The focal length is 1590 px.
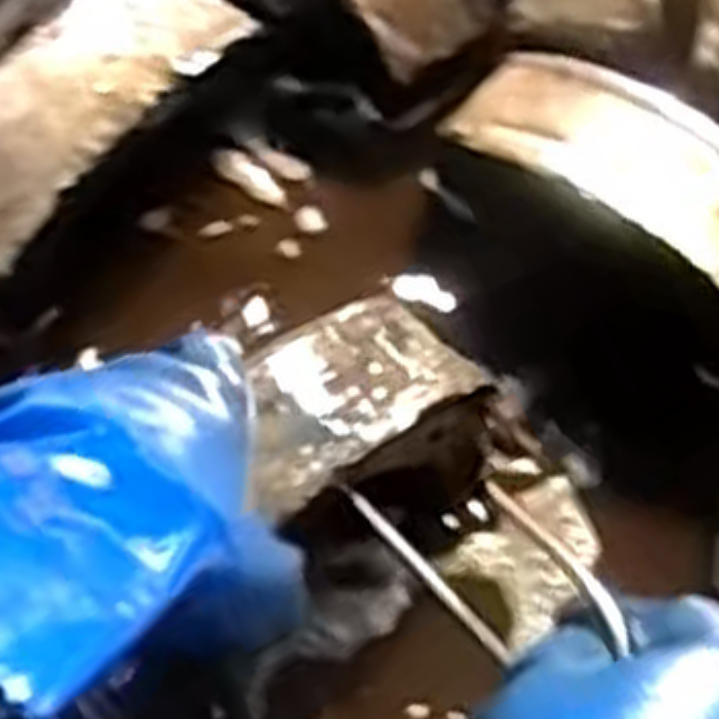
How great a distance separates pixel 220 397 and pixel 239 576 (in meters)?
0.06

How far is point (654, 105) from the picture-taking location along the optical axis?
2.065 ft

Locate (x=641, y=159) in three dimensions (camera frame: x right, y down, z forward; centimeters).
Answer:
(11.2, -7.9, 62.7)

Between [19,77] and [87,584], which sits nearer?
[87,584]

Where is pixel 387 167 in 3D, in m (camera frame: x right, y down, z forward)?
(0.012, -0.082, 0.678)

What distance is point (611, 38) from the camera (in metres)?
0.67

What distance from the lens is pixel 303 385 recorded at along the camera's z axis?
1.815ft

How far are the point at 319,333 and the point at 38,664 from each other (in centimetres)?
22.5

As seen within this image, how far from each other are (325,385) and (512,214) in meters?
0.14

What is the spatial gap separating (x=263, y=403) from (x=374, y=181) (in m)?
0.16

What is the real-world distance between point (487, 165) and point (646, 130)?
6.5cm

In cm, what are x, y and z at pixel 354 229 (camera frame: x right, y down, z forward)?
(-0.2, -5.4, 66.5)

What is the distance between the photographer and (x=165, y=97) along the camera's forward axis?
634 millimetres

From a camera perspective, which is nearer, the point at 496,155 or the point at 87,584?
the point at 87,584

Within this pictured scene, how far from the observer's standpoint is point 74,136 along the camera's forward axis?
2.019ft

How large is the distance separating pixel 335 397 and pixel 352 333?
0.04 meters

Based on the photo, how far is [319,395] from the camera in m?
0.55

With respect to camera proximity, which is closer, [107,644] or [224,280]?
[107,644]

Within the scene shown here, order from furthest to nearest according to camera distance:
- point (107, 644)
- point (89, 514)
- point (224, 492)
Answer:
point (224, 492), point (89, 514), point (107, 644)

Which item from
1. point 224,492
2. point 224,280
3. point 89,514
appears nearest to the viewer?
point 89,514

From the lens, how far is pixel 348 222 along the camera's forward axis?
666mm

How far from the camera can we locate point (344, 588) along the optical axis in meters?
0.59

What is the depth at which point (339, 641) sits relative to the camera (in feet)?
1.90
